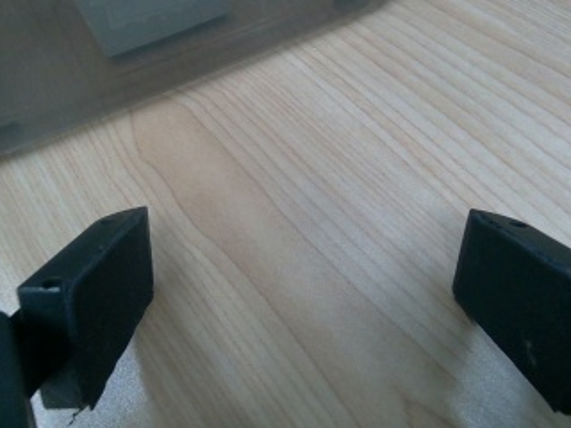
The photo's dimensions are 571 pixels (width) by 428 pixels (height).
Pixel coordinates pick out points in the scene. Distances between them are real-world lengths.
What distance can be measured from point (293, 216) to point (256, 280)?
2.2 centimetres

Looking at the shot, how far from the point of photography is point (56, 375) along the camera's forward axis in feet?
0.200

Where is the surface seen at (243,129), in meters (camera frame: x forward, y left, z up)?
(0.125, 0.014, 0.028)

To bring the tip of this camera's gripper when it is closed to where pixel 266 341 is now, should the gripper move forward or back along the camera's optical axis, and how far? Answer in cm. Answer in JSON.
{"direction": "back", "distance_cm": 1.8}

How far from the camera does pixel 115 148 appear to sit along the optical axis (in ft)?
0.394

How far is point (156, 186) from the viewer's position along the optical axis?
0.114 metres

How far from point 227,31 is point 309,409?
5.03 inches

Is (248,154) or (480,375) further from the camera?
(248,154)

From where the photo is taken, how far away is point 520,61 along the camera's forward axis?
14.5 centimetres

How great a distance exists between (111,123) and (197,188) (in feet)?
0.130

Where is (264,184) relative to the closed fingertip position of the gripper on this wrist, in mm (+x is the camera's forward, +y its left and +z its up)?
(3, 9, 15)

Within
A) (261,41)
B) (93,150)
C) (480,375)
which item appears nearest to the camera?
(480,375)

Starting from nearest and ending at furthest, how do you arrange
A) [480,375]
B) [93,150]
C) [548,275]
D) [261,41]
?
[548,275] < [480,375] < [93,150] < [261,41]

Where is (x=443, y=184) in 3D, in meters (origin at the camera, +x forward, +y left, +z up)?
(0.118, -0.047, 0.009)

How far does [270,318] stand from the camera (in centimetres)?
9.7

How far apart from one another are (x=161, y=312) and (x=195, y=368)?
0.054 feet

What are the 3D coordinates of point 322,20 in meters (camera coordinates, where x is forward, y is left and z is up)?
(0.150, -0.014, 0.075)

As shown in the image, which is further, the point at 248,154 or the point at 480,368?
the point at 248,154

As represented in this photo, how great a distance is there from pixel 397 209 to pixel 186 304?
0.210 ft

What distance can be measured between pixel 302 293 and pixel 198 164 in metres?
0.050

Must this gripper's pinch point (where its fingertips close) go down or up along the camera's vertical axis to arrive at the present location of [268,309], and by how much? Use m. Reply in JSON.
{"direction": "down", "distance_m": 0.018}

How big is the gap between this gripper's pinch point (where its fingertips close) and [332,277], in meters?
0.017

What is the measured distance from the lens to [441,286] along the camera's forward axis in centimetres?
10.3

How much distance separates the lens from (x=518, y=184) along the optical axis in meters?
0.119

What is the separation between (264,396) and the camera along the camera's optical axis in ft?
0.291

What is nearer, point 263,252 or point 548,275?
point 548,275

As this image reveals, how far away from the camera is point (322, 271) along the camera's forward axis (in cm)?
10.4
